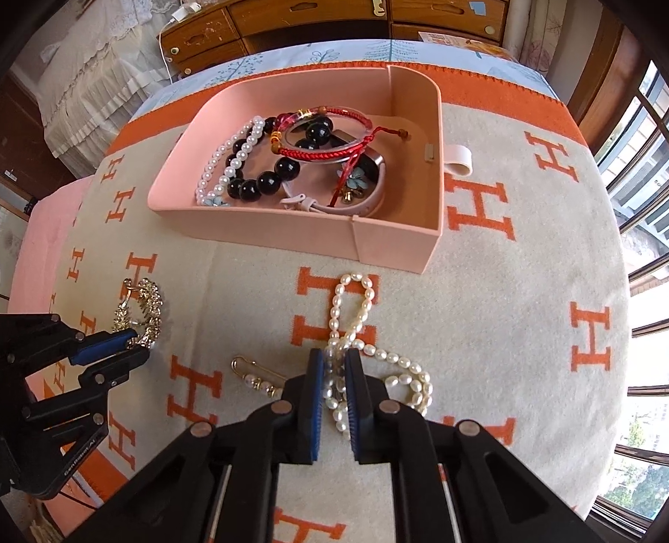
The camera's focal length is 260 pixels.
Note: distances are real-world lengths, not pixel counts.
**Question:** What's the as-the-crow-flies distance from pixel (130, 281) to pixel (495, 112)?
**Answer:** 35.6 cm

**Question:** In this picture, how far from the camera is pixel (452, 363)?
**Answer:** 12.1 cm

**Question:** Between pixel (307, 330) and pixel (495, 112), what's closest to the camera?
**Answer:** Pixel (307, 330)

